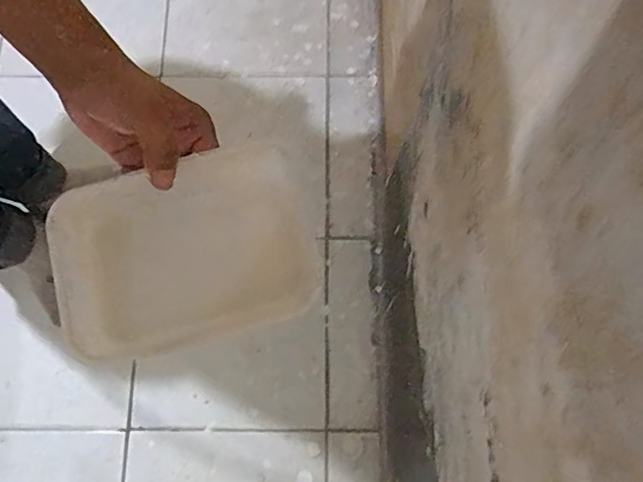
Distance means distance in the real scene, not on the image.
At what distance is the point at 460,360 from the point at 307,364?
1.520 feet

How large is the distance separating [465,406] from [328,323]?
0.465m

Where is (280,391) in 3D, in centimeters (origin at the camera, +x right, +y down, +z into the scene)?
(-6.3, 23.1, 78.6)

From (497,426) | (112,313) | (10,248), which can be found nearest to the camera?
(497,426)

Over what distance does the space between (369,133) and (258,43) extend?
0.269m

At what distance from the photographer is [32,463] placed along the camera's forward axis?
795 mm

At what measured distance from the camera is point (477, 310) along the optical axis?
318 millimetres

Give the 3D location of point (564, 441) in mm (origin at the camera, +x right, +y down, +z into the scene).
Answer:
(95, 79, 201)

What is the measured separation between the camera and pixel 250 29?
937 mm

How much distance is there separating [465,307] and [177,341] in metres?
0.199

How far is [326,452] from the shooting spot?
764mm

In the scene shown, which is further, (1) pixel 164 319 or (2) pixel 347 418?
(2) pixel 347 418

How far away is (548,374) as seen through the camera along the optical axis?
21.5cm

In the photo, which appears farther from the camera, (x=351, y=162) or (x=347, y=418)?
(x=351, y=162)

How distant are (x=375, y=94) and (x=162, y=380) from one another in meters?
0.597

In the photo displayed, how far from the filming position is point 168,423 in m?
0.773

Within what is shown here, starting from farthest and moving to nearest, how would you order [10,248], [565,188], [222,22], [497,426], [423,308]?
1. [222,22]
2. [10,248]
3. [423,308]
4. [497,426]
5. [565,188]

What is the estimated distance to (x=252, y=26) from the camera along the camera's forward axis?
0.937 metres

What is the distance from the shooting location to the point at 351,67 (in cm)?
91.9

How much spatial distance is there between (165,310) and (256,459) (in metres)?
0.497

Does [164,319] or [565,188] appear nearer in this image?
[565,188]

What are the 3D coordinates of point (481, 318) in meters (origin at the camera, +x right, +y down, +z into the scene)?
(0.097, 0.047, 0.310)

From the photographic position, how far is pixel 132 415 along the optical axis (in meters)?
0.776
